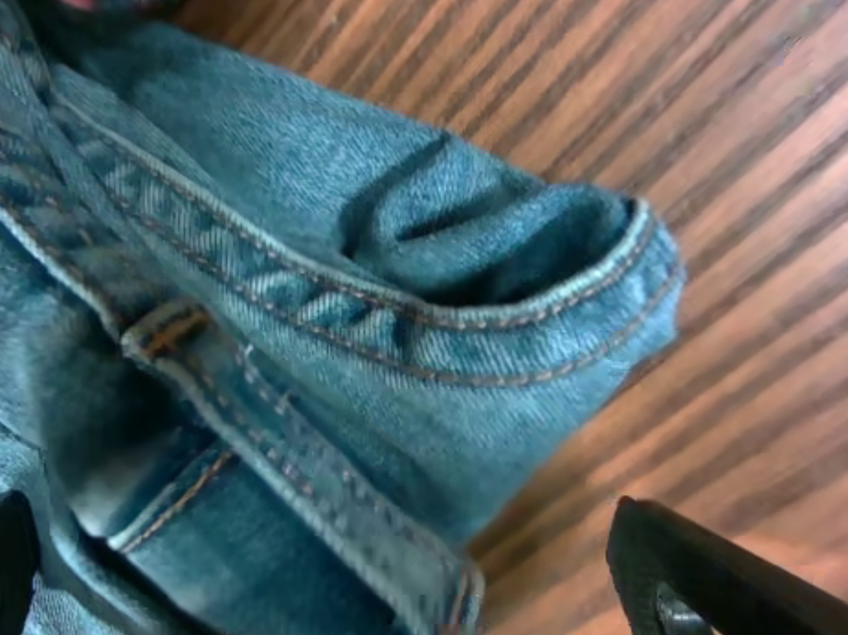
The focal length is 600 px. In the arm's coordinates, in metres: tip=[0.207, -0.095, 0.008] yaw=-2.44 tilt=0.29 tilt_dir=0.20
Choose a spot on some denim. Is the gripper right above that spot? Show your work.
Denim: pixel (345, 389)
Spot straight below the gripper: (336, 524)
Error right in the image ≈ 0.002 m
Error up in the image ≈ 0.024 m
Image right, in the arm's axes = (cos(yaw), sin(yaw)) = (cos(-2.44), sin(-2.44)) = (-0.764, -0.645)
Image up, in the arm's axes = (-sin(yaw), cos(yaw)) = (0.645, -0.764)
Move = error right × image right + error up × image up = 0.002 × (-0.764, -0.645) + 0.024 × (0.645, -0.764) = (0.014, -0.020) m
Target = tip + move = (0.207, -0.095) + (0.014, -0.020) = (0.221, -0.115) m
Length of the move = √(0.014² + (-0.020)²) = 0.024 m
Lined up (within 0.02 m)? 0.024 ≥ 0.02, so no
